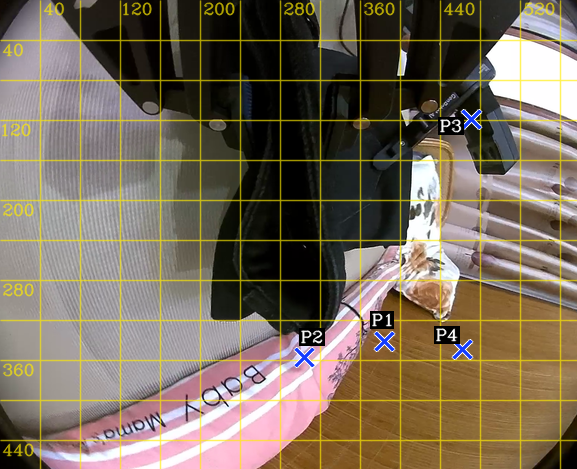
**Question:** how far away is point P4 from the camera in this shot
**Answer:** around 429 mm

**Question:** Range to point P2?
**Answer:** around 232 mm

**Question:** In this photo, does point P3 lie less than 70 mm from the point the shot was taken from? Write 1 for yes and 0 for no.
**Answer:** 0

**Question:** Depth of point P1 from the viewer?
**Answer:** around 507 mm

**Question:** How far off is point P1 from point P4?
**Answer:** around 243 mm

